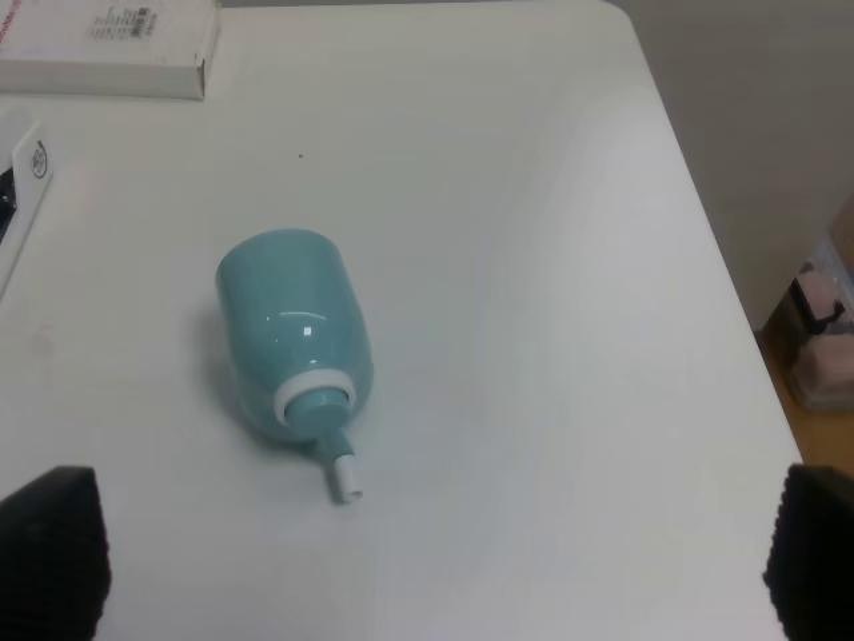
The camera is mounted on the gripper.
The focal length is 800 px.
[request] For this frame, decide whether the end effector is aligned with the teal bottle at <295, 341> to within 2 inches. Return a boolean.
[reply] false
